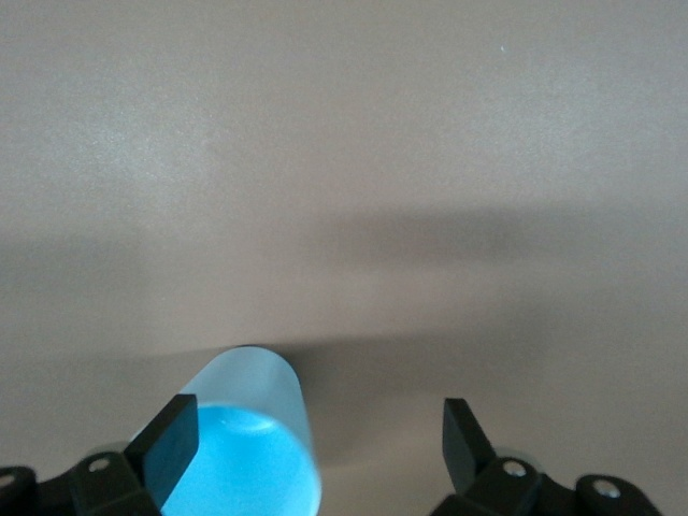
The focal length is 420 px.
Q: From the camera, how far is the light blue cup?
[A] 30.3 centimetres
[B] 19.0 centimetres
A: [B] 19.0 centimetres
